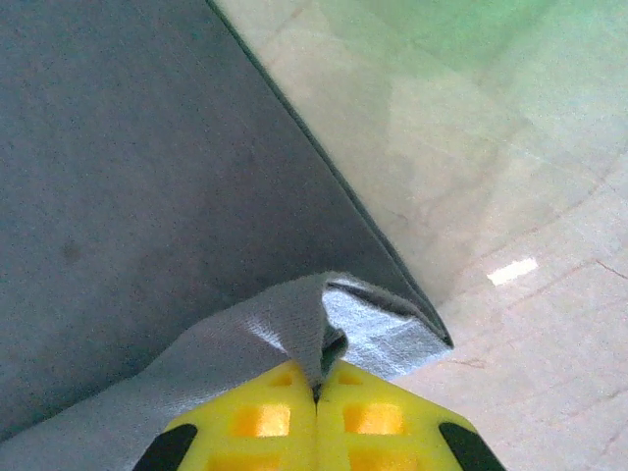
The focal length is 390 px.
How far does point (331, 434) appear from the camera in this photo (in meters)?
0.060

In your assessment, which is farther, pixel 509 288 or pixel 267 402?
pixel 509 288

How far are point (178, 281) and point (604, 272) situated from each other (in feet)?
0.591

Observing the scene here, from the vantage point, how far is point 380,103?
142mm

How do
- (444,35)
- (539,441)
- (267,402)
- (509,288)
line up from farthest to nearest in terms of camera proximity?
(539,441) → (509,288) → (444,35) → (267,402)

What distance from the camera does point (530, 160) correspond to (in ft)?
0.470

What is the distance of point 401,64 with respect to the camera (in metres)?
0.137

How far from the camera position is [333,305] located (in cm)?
14.5

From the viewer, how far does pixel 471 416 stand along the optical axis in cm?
18.3

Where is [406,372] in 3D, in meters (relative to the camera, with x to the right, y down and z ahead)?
(0.043, 0.060, 0.171)

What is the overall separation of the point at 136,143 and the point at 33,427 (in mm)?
168

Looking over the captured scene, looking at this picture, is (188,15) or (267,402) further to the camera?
(188,15)

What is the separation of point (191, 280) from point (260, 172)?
59 millimetres

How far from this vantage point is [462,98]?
13.9cm

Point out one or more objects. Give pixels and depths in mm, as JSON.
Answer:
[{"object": "hem", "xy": [268, 83], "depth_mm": 144}]

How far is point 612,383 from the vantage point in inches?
6.69

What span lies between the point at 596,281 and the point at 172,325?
0.608 feet

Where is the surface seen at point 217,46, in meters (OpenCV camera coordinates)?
(-0.034, -0.070, 0.141)
